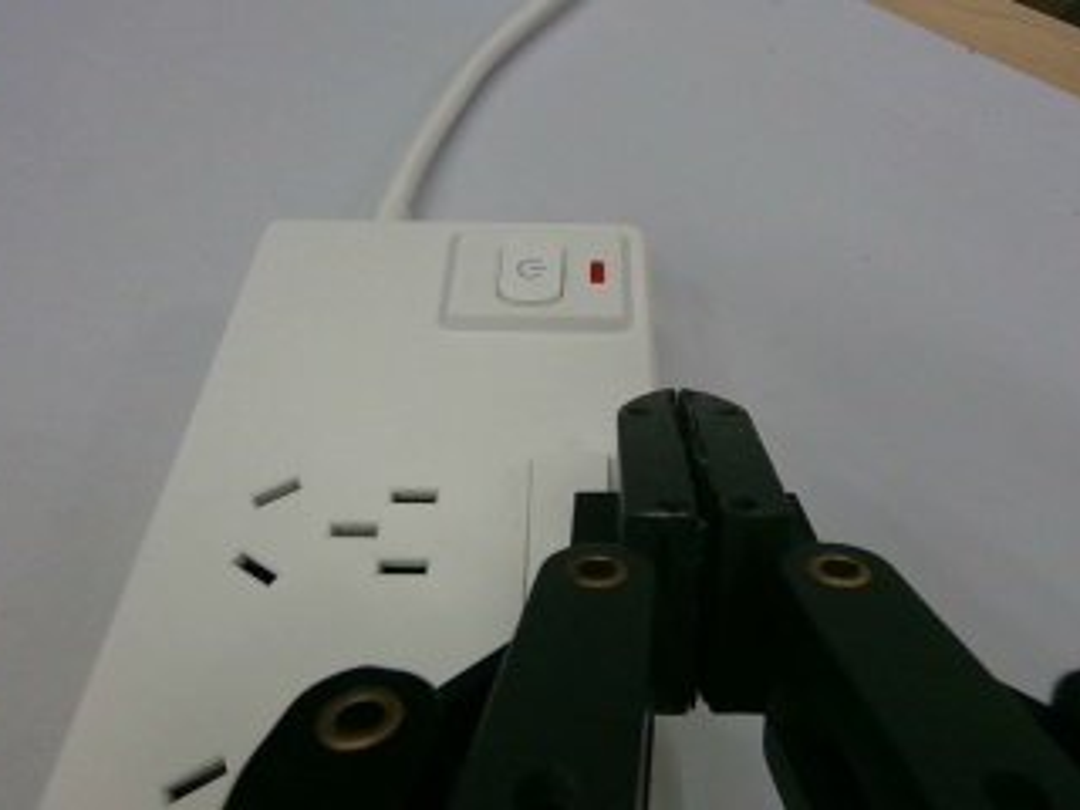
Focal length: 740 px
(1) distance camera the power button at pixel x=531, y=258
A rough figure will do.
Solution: Somewhere near 0.15 meters.
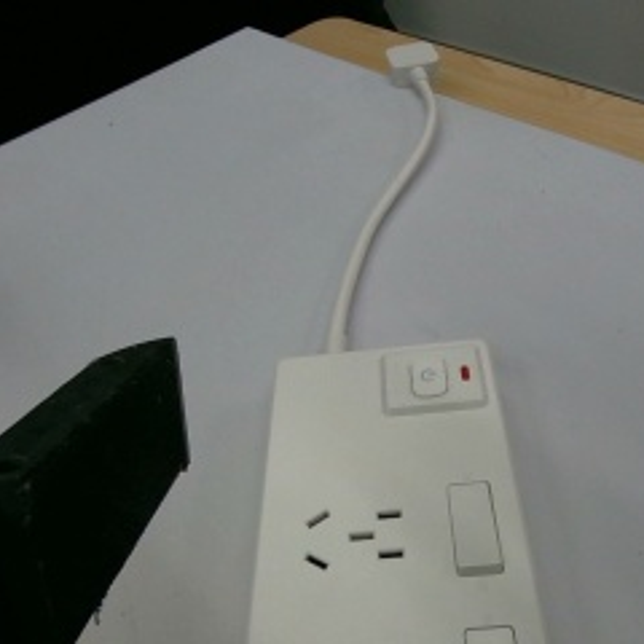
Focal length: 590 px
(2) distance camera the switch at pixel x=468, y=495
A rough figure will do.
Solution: Somewhere near 0.19 meters.
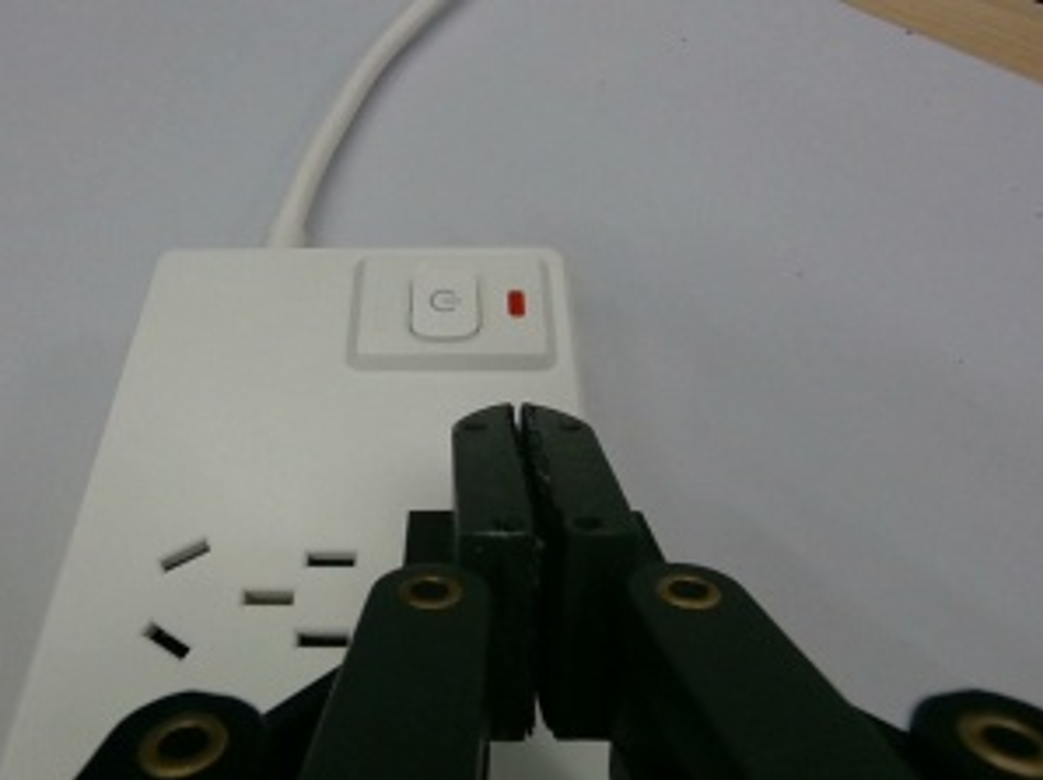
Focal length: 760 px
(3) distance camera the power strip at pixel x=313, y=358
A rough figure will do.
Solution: Somewhere near 0.14 meters.
